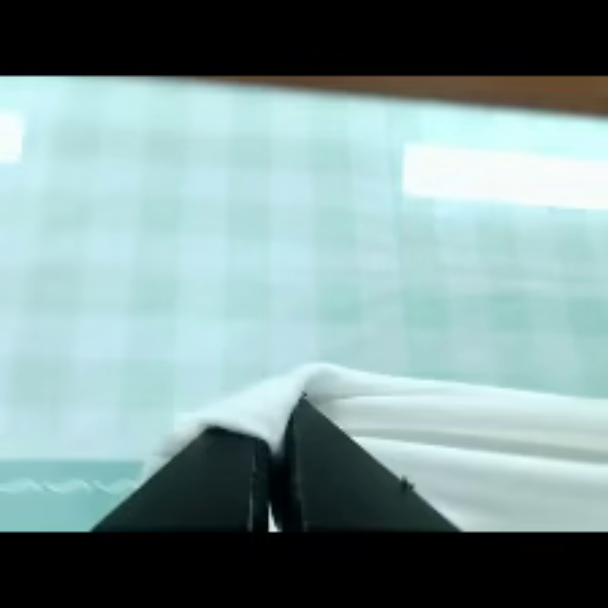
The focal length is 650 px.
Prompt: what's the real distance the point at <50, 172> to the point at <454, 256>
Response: Roughly 36.8 centimetres.

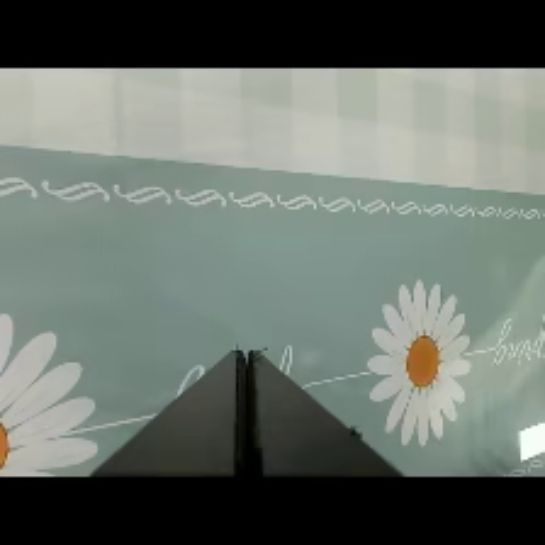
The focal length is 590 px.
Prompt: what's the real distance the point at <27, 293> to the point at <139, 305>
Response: Roughly 5.5 centimetres.

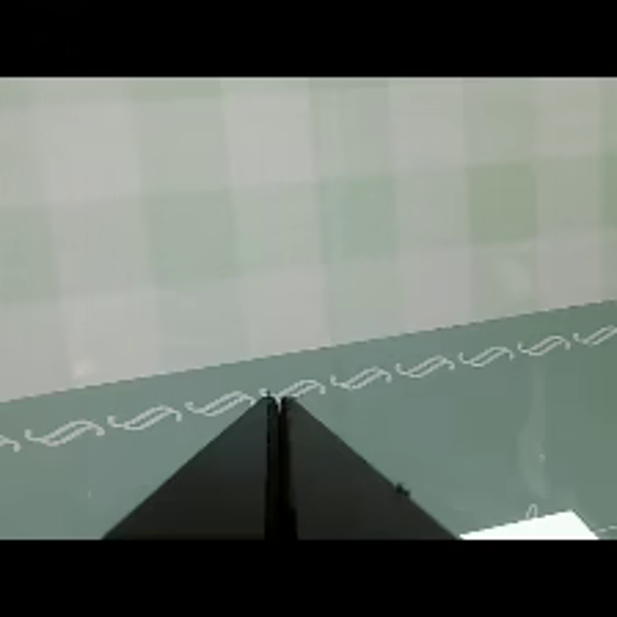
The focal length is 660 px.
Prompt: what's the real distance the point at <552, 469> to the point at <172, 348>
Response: Roughly 21.8 centimetres.

